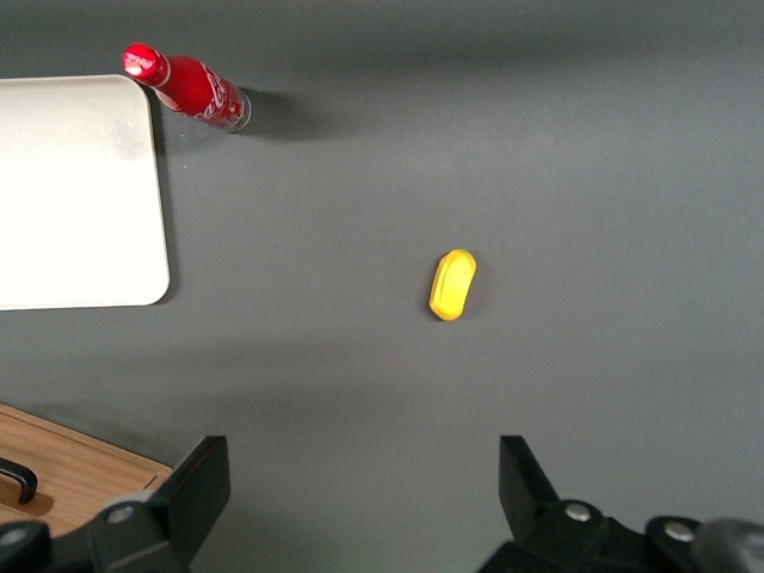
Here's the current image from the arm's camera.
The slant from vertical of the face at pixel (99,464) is 4 degrees.
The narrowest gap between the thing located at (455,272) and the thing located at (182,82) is 0.26 m.
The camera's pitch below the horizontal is 81 degrees.
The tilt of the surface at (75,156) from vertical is 90 degrees.
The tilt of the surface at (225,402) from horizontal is 0 degrees.
